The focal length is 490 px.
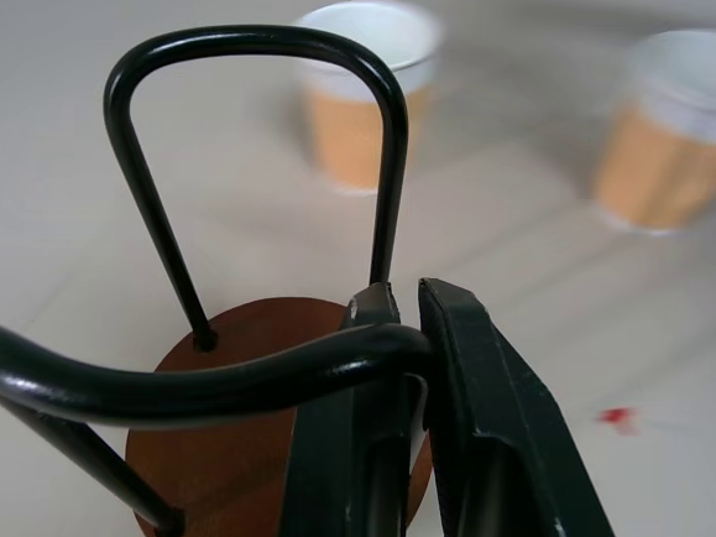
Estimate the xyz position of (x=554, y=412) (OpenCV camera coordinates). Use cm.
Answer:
(2.6, 1.9, 6.4)

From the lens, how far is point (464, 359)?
0.225ft

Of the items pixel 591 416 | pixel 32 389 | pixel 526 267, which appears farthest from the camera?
pixel 526 267

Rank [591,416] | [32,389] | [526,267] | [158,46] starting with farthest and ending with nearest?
[526,267]
[591,416]
[158,46]
[32,389]

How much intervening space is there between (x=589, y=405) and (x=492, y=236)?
10.2cm

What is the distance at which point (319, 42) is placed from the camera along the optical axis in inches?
3.53

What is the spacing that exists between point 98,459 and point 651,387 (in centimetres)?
21.8

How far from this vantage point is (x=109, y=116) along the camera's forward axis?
3.75 inches

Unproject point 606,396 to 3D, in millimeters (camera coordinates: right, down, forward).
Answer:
(108, 56, 212)

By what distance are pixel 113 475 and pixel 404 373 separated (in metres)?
0.068

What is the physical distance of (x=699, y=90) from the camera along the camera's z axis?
0.228 meters

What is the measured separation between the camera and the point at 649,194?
25.5cm

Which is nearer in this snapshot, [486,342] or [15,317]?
[486,342]

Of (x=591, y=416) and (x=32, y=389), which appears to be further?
(x=591, y=416)

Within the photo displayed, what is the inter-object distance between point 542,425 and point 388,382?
0.020 meters

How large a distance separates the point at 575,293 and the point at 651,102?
0.097m

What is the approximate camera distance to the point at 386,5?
27.2 cm

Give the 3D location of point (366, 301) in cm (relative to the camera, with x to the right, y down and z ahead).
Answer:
(0.2, 0.6, 8.6)

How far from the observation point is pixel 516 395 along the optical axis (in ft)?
0.214

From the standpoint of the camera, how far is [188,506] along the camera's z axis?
0.396 ft

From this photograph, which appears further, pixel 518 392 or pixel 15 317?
pixel 15 317

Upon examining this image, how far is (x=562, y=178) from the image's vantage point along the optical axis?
30.3cm
